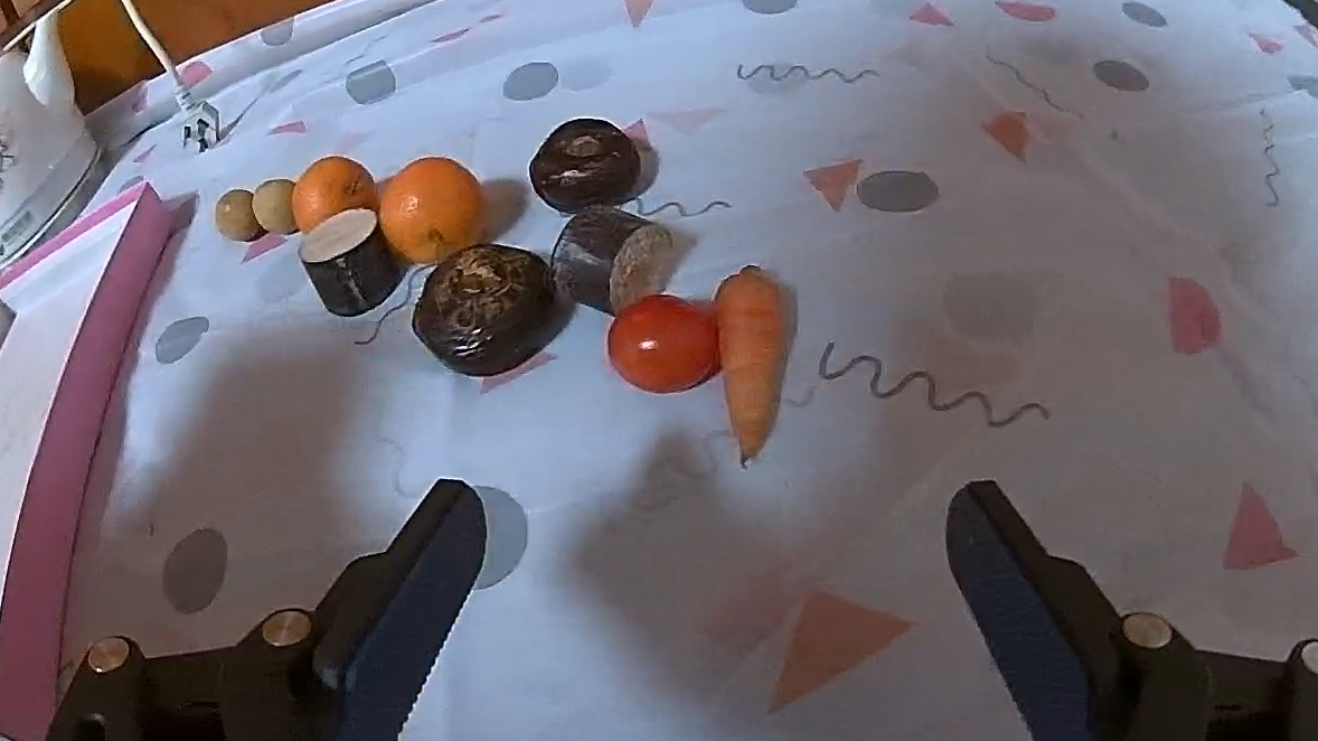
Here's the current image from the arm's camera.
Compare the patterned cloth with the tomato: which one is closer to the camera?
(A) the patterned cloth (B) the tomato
B
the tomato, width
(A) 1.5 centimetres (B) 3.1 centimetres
B
